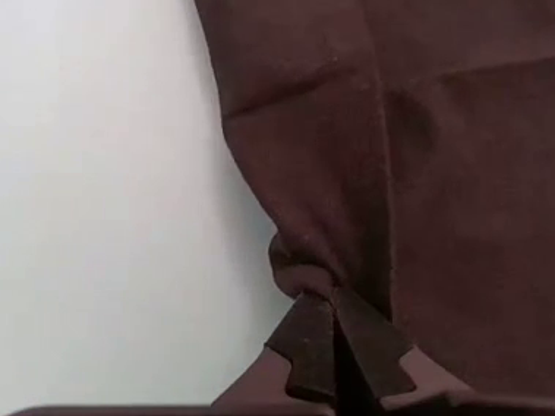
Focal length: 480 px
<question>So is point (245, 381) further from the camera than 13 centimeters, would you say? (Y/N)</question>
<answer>N</answer>
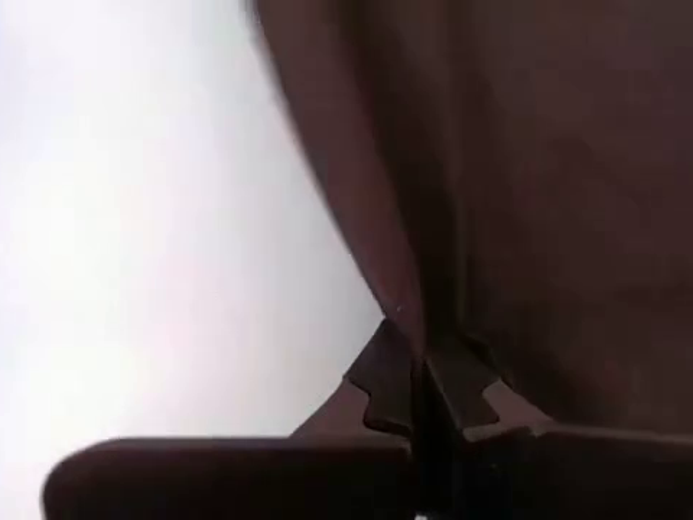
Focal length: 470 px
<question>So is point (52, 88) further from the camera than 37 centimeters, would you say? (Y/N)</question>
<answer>N</answer>
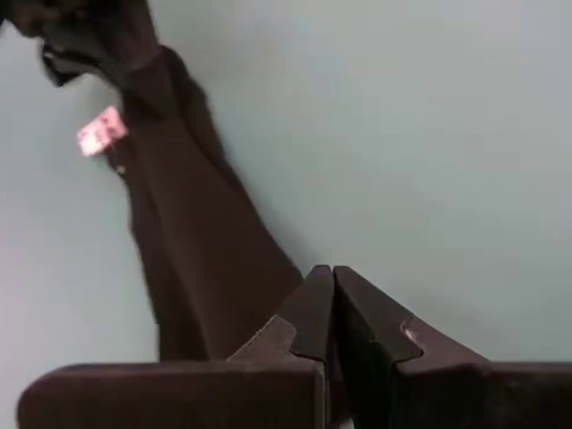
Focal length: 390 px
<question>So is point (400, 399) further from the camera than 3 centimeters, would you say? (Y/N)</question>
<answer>Y</answer>
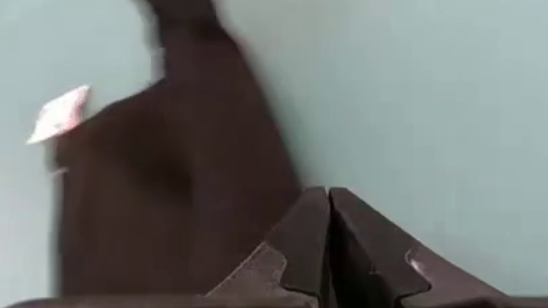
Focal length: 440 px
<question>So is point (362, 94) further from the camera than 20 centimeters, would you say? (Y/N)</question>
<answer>Y</answer>
